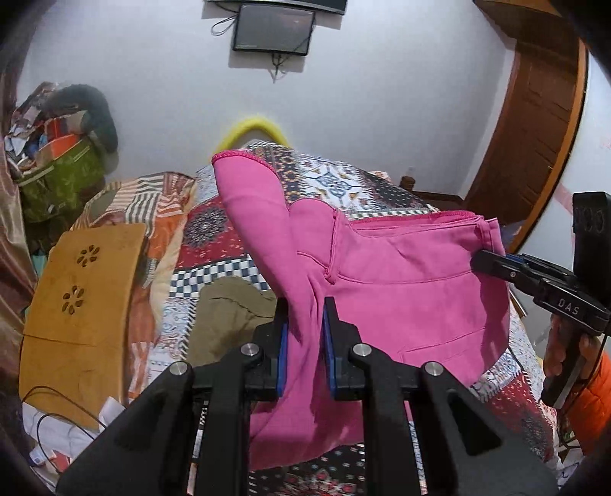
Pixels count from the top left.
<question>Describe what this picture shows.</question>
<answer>Black grippers are holding up a pink garment over a bed covered with a patterned patchwork-style cloth in a room with pale walls and a wooden door.</answer>
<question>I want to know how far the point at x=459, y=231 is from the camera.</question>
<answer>17 centimetres</answer>
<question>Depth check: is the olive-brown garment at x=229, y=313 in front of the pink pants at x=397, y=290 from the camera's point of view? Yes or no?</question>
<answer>No</answer>
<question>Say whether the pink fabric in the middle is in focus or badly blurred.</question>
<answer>In focus</answer>
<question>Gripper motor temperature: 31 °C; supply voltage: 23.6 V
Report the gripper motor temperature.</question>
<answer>31 °C</answer>
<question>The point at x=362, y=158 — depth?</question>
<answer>159 centimetres</answer>
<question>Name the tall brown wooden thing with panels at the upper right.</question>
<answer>A door</answer>
